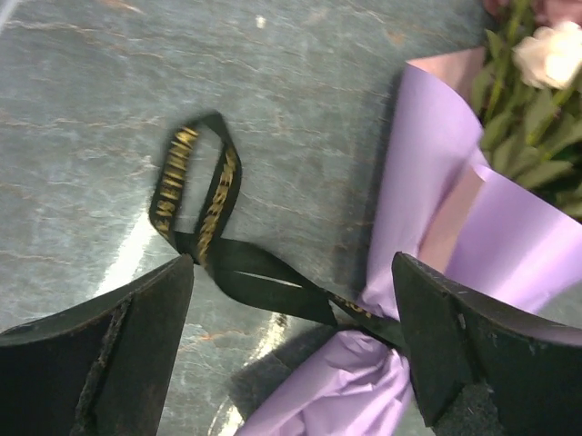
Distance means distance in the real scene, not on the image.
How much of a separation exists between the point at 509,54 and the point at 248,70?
212 millimetres

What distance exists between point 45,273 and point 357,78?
0.298 metres

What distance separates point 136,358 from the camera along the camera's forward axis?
97mm

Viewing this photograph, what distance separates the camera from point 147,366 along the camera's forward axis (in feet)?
0.341

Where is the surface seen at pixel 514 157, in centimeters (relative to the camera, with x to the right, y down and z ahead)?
(17.7, -5.0, 28.6)

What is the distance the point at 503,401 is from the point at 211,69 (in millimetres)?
289

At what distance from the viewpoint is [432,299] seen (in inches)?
4.16

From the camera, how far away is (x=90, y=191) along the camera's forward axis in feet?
0.869

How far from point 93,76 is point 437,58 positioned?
29.9cm

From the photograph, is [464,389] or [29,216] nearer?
[464,389]

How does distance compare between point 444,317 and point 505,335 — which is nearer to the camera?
point 505,335

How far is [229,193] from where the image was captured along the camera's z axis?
28.4 cm

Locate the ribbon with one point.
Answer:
(195, 195)

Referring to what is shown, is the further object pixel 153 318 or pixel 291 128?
pixel 291 128

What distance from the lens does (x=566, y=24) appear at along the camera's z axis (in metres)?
0.250

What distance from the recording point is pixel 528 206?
23.4cm

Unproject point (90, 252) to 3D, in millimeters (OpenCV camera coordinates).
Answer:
(-155, 25, 266)

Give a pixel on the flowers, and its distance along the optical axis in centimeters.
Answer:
[550, 54], 24.8 centimeters

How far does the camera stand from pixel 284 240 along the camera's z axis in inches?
12.03
